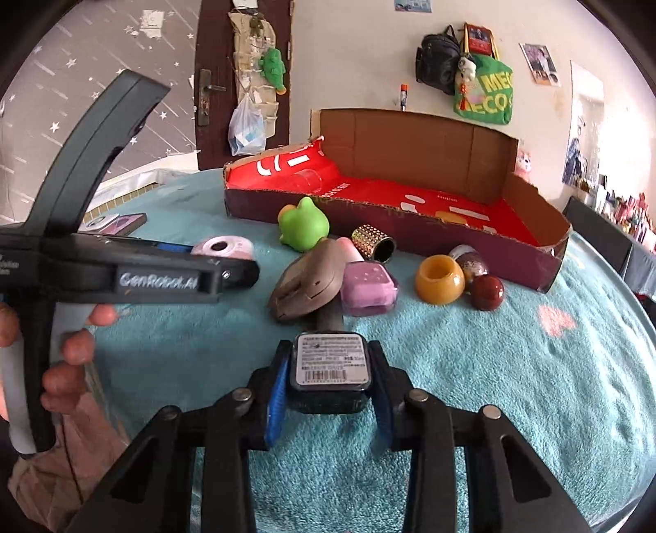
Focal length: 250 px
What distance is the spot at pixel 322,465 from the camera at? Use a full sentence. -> Relative to the camera, the spot at pixel 322,465 sits at a depth of 0.080 m.
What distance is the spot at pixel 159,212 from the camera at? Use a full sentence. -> Relative to the camera, the spot at pixel 159,212 sits at a depth of 0.320 m.
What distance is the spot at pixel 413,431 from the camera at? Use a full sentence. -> Relative to the camera, the spot at pixel 413,431 sits at a depth of 0.065 m.
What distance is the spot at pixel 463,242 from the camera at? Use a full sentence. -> Relative to the camera, the spot at pixel 463,242 sits at a depth of 0.183 m.
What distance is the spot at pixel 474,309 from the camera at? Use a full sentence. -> Relative to the camera, the spot at pixel 474,309 sits at a depth of 0.158 m.
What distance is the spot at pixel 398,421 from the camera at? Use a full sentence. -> Relative to the camera, the spot at pixel 398,421 sits at a depth of 0.068 m.
